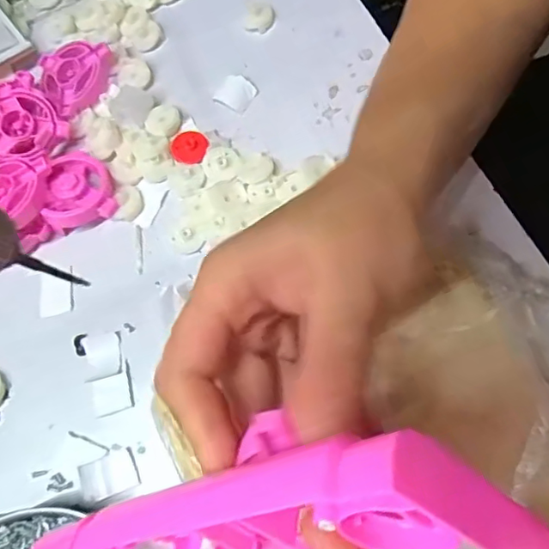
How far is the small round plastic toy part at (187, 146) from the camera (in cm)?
35.7
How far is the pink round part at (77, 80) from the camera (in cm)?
37.8
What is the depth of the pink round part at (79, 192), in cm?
35.3
